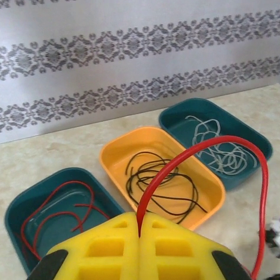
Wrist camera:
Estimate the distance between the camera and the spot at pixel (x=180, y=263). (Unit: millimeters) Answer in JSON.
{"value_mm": 59}
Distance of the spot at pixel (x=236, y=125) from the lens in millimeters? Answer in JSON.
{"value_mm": 551}
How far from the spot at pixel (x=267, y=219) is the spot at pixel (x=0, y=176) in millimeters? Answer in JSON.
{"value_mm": 572}
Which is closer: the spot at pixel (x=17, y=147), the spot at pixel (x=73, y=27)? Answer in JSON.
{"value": "spot at pixel (x=73, y=27)"}
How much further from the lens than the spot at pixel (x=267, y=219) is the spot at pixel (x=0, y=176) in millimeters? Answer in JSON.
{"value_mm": 76}
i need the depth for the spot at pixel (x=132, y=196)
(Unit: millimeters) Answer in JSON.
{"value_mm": 475}
